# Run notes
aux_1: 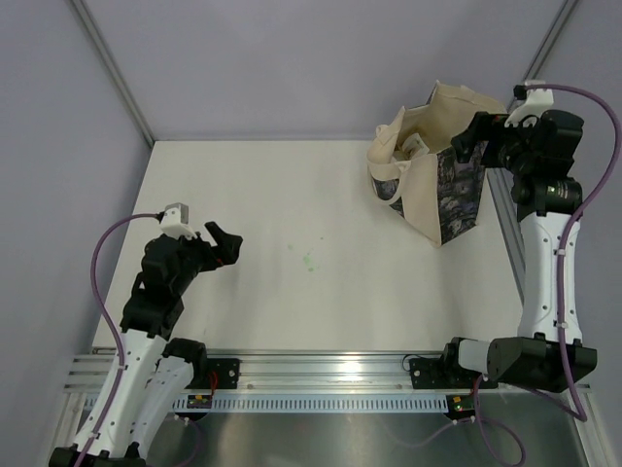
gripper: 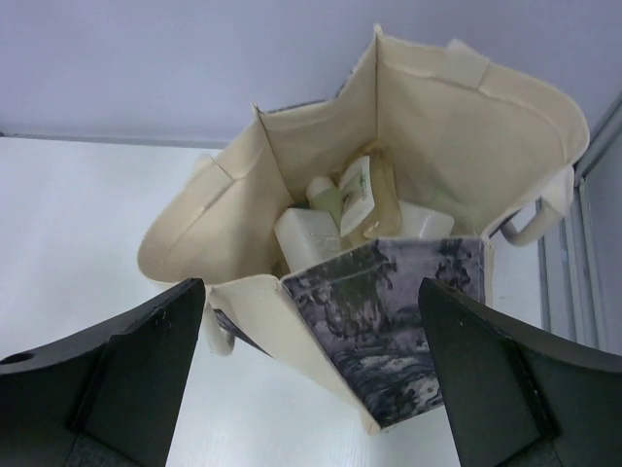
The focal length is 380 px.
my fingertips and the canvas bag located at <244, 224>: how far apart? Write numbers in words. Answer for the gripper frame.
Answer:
twenty-seven centimetres
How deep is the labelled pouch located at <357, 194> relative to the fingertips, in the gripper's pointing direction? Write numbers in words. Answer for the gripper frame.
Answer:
twenty-six centimetres
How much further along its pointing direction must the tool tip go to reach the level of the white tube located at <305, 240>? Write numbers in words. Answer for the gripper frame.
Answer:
twenty-two centimetres
